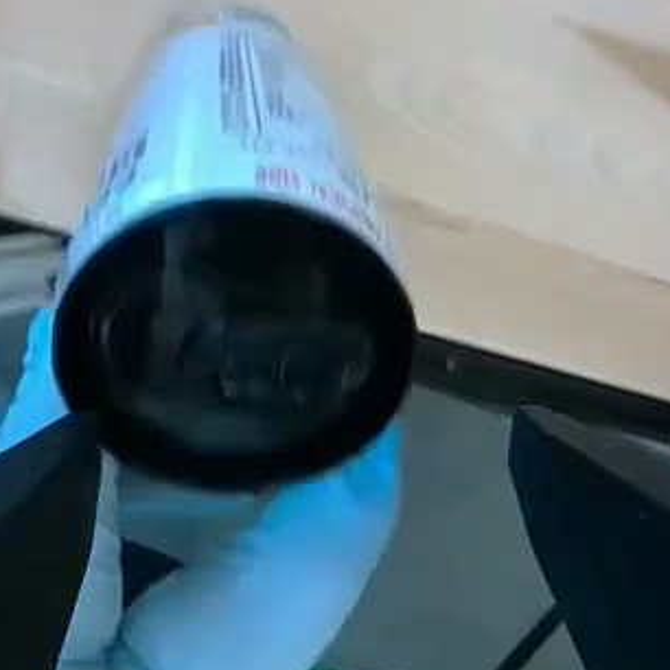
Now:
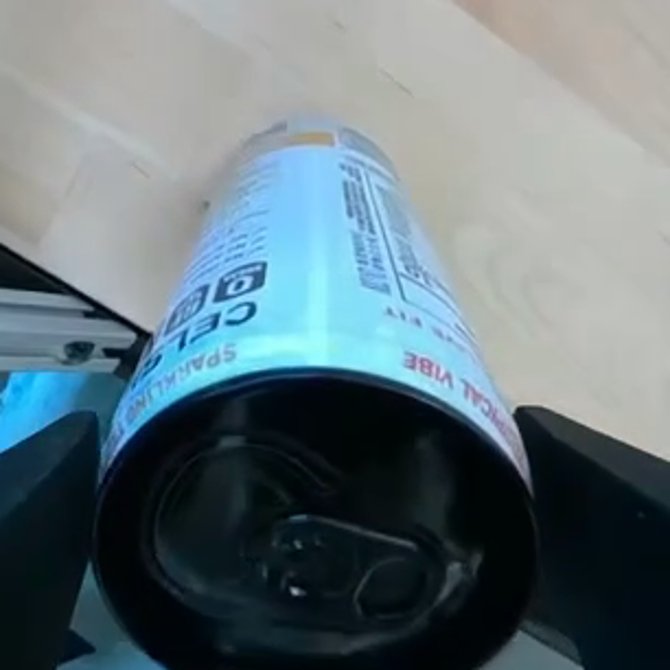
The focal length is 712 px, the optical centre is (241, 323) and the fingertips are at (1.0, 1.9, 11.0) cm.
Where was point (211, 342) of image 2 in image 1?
[104, 210]
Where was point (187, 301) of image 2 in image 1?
[96, 189]
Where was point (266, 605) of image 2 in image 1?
[214, 410]
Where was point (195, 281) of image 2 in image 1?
[108, 169]
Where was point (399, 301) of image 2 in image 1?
[255, 133]
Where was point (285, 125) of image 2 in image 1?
[177, 19]
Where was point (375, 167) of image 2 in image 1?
[259, 33]
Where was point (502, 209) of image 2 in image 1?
[398, 36]
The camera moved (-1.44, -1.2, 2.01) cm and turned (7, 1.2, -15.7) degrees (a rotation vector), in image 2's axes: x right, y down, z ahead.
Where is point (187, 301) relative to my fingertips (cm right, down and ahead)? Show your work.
In image 1: (96, 189)
Lens distortion: small
Without the rotation = (96, 189) rotated by (-7, -1.2, 15.7) degrees = (113, 241)
Shift in x = 113 - 187 = -74 px
Pixels from centre = 113 - 241 = -128 px
Depth = (focal length * move right - pixels from centre * move ahead) / shift = (712 * (-1.44) - (-128) * 2.01) / (-74) = (-1025.28 - (-257.28)) / (-74) = -768 / (-74) = 10.4 cm
Right of the camera = (x - centre x) * depth / focal length = (187 - 241) * 10.4 / 712 = -0.8 cm
Down from the camera = (y - centre y) * depth / focal length = (301 - 323) * 10.4 / 712 = -0.3 cm
From the fingertips = (right, down, depth) - fingertips = (-0.8, -0.3, 10.4) - (1.0, 1.9, 11.0) = (-1.8, -2.2, -0.6) cm
Between the fingers? no
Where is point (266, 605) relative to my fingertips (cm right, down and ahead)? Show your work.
In image 1: (214, 410)
Lens distortion: small
Without the rotation = (214, 410) rotated by (-7, -1.2, 15.7) degrees = (163, 486)
Shift in y = 486 - 605 = -119 px
Pixels from centre = 486 - 323 = 163 px
Depth = (focal length * move down - pixels from centre * move ahead) / shift = (712 * (-1.2) - 163 * 2.01) / (-119) = (-854.4 - 327.63) / (-119) = -1182.03 / (-119) = 9.9 cm
Right of the camera = (x - centre x) * depth / focal length = (266 - 241) * 9.9 / 712 = 0.3 cm
Down from the camera = (y - centre y) * depth / focal length = (605 - 323) * 9.9 / 712 = 3.9 cm
From the fingertips = (right, down, depth) - fingertips = (0.3, 3.9, 9.9) - (1.0, 1.9, 11.0) = (-0.7, 2.0, -1.1) cm
Between the fingers? maybe
